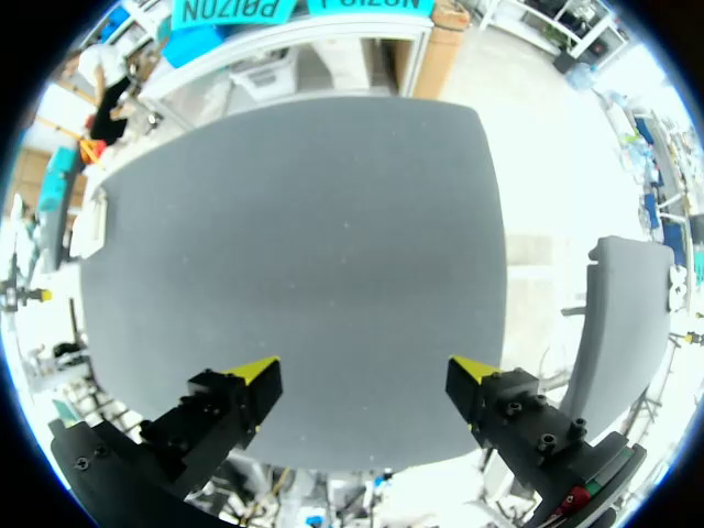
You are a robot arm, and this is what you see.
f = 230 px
I need to know: is the surface at 554,337 over 2000 millimetres from the camera? (yes/no)
No
I need to know: is the surface at 476,271 over 600 millimetres from the camera? (yes/no)
No
I need to know: is the surface at 248,284 over 400 millimetres from the camera? (yes/no)
No
I need to know: is the surface at 312,443 over 150 millimetres from the camera? (yes/no)
Yes
I need to know: is the surface at 410,107 over 800 millimetres from the camera? (yes/no)
No
I need to know: is the surface at 461,426 over 200 millimetres from the camera? (yes/no)
Yes
